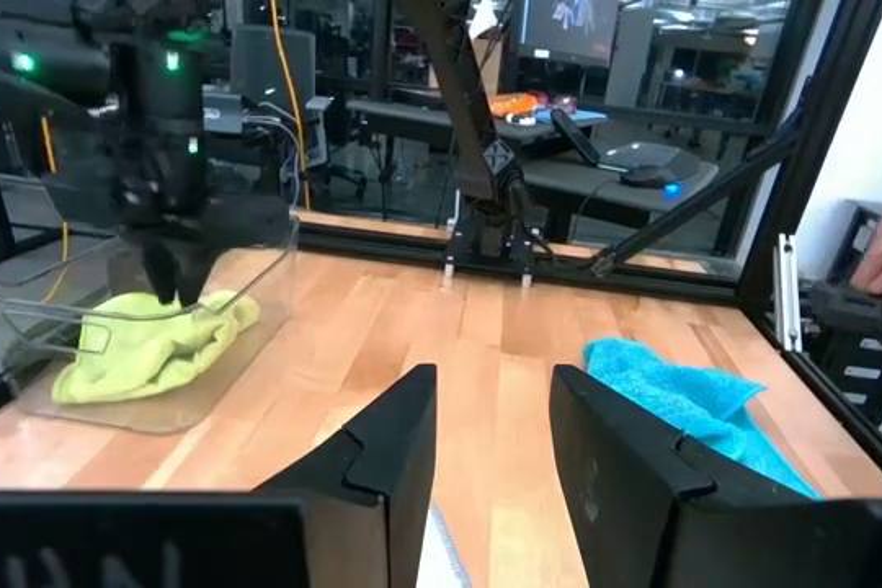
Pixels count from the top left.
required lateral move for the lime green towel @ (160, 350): left
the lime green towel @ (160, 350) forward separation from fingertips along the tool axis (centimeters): 24.4
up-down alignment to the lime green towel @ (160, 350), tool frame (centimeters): down by 10.7
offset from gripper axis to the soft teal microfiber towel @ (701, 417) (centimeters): right by 17.9; down by 16.4
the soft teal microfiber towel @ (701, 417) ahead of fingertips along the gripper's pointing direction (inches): 9.8
